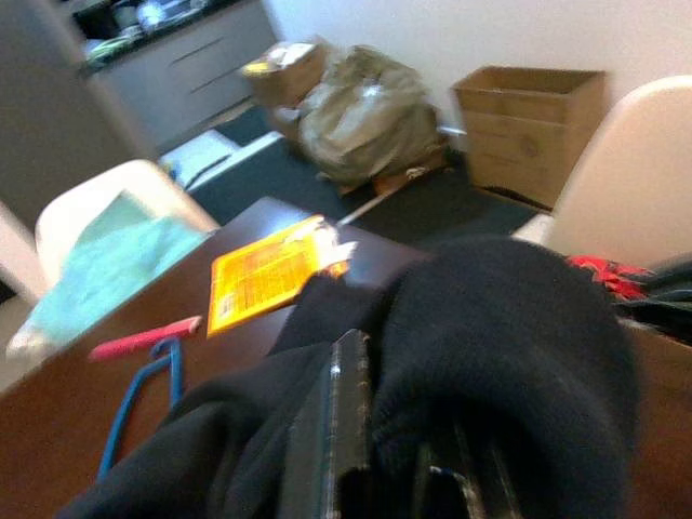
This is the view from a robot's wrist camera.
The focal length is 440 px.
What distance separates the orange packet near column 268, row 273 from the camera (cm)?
46.4 centimetres.
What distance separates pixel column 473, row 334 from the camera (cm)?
7.4 centimetres.
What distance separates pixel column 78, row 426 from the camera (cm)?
39.8 centimetres.
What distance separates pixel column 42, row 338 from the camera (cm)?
65.0 centimetres.
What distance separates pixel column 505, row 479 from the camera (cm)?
6.0 centimetres.
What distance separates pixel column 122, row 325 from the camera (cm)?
49.8 centimetres.
